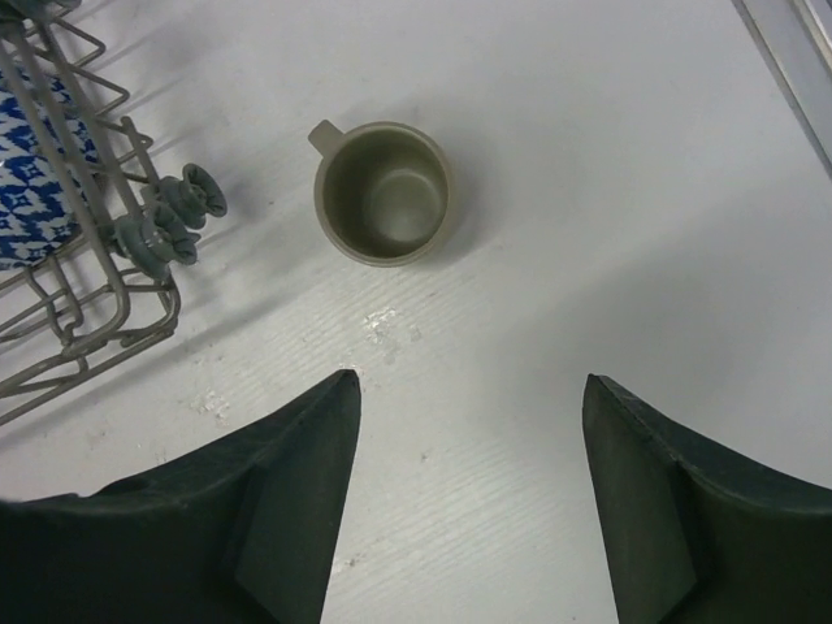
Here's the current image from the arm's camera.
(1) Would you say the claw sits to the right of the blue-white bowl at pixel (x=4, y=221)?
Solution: yep
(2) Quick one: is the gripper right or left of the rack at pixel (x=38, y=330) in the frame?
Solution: right
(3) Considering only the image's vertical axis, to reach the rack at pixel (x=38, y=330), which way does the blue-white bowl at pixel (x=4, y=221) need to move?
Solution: down
